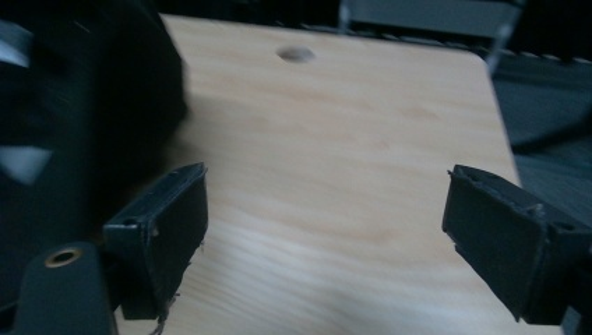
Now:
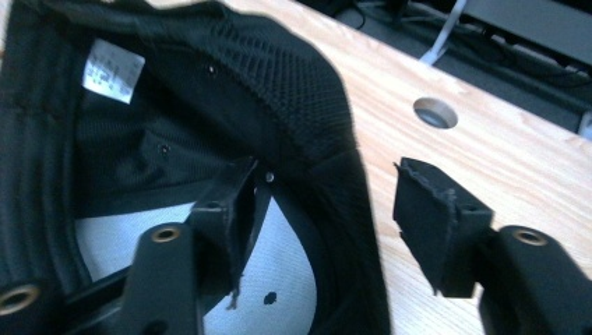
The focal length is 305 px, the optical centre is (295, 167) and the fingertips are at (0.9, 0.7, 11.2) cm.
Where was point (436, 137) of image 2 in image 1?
[298, 68]
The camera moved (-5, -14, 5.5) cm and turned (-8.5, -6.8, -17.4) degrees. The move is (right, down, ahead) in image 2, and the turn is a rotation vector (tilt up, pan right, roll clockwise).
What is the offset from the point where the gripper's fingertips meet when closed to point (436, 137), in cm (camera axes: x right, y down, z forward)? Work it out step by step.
Match in image 1: (298, 68)
Lens distortion: small
Corrected for the turn = (298, 68) rotated by (8.5, 6.8, 17.4) degrees = (374, 26)
Disparity in y = 26 - 137 = -111 px
Pixels from centre = 26 - 167 = -141 px
Depth = (focal length · move down - pixels from centre · move ahead) / disparity = (305 · (-14) - (-141) · 5.5) / (-111) = (-4270 - (-775.5)) / (-111) = -3494.5 / (-111) = 31.5 cm
Right of the camera = (x - centre x) · depth / focal length = (436 - 295) · 31.5 / 305 = 14.6 cm
Down from the camera = (y - centre y) · depth / focal length = (137 - 167) · 31.5 / 305 = -3.1 cm
From the fingertips = (right, down, depth) - fingertips = (14.6, -3.1, 31.5) - (0.9, 0.7, 11.2) = (13.7, -3.8, 20.3) cm
Would the fingertips close on that exact spot? no
